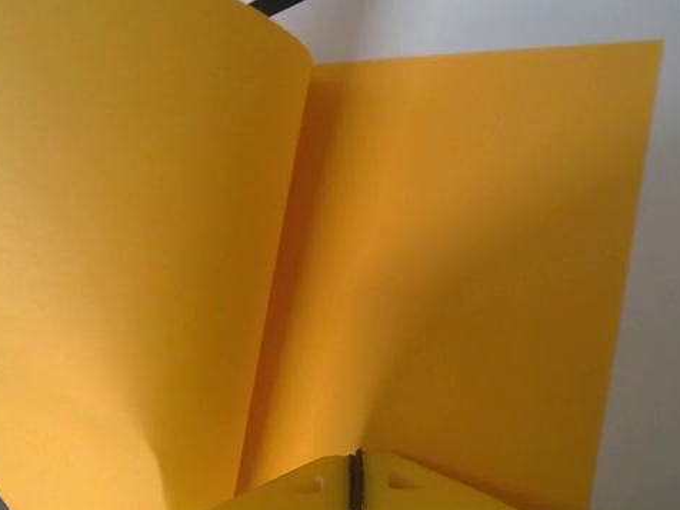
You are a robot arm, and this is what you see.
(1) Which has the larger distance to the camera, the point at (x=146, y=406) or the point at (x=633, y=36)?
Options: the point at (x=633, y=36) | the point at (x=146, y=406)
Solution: the point at (x=146, y=406)
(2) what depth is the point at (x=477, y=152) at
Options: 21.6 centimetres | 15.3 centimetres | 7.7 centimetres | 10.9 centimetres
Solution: 7.7 centimetres
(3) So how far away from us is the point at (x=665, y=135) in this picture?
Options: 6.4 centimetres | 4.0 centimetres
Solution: 6.4 centimetres
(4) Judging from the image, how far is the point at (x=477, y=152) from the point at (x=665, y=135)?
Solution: 2.3 centimetres
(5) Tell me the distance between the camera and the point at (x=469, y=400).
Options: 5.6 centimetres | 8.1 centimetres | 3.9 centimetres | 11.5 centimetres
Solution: 8.1 centimetres
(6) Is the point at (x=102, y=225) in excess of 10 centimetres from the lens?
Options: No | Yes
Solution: No
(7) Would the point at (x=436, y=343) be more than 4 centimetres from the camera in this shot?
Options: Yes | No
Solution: Yes
